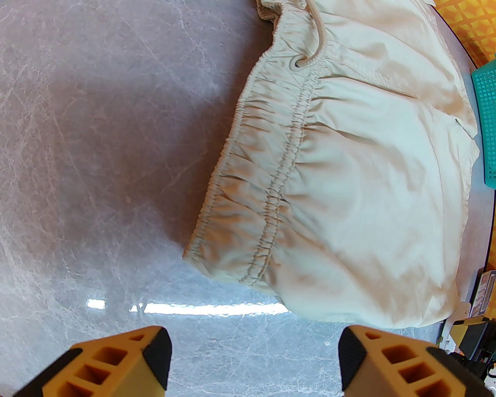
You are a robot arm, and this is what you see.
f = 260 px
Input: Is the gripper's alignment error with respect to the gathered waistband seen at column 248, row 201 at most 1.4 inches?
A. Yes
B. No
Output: A.
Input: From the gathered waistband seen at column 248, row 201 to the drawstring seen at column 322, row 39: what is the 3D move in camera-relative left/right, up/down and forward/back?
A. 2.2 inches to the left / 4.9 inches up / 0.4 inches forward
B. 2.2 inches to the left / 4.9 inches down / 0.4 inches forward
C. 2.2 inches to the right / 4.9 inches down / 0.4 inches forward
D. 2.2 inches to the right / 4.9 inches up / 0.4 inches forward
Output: D.
